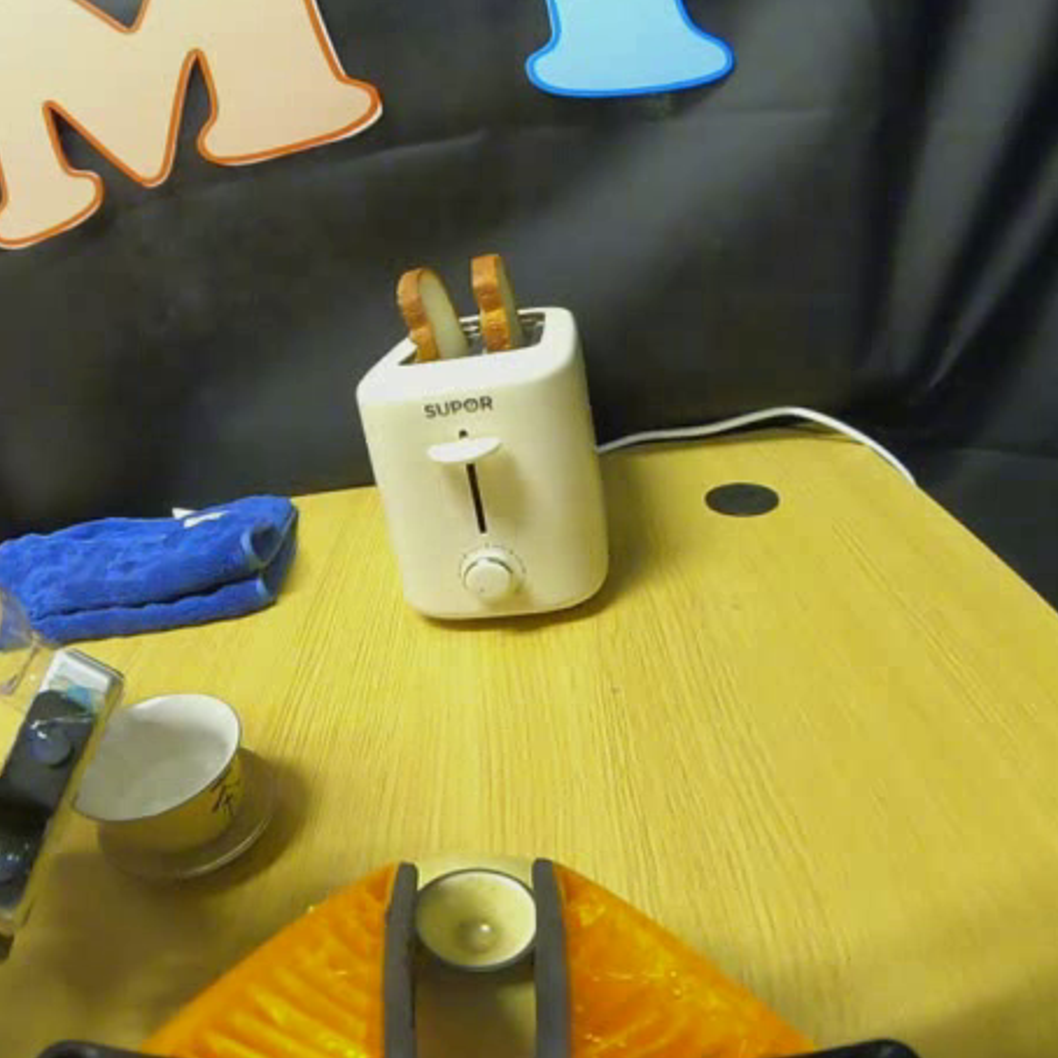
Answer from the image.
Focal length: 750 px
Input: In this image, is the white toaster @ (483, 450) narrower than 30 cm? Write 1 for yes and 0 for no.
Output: 1
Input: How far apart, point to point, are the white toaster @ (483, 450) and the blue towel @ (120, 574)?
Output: 36.3 cm.
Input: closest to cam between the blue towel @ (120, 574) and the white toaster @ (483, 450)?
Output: The white toaster.
